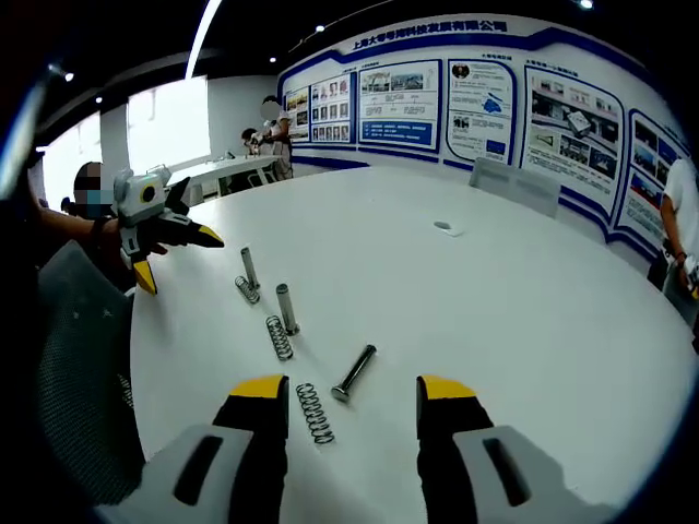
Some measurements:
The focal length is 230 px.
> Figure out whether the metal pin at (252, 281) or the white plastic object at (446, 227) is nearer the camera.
the metal pin
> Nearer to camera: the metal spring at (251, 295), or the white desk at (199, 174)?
The metal spring sits closer.
